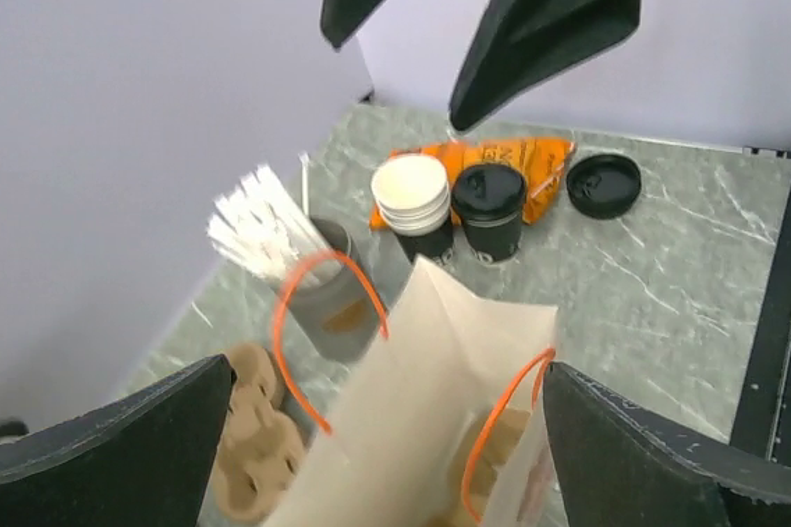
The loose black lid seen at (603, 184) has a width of 9.2 cm.
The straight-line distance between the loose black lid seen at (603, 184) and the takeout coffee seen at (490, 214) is 20.1 cm.
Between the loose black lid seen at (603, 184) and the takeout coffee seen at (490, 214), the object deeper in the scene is the loose black lid.
